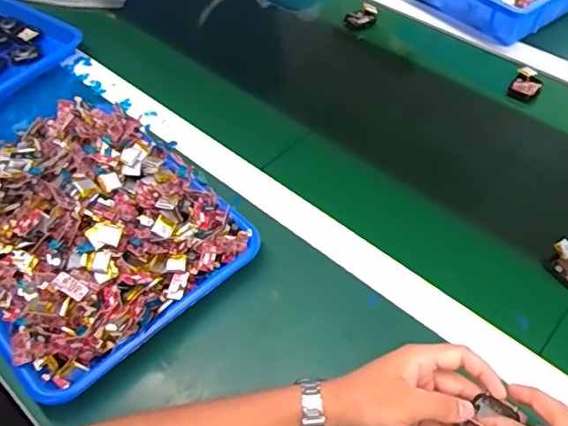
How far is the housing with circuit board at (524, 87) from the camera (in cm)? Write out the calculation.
Opposite edges: (534, 70), (517, 100)
True span: about 4.8 cm
Span in pixels = sqrt((534 - 517)^2 + (100 - 70)^2) = 34 px
Focal length: about 530 px
Depth = focal length * true span / span in pixels = 530 * 4.8 / 34 = 74.8 cm
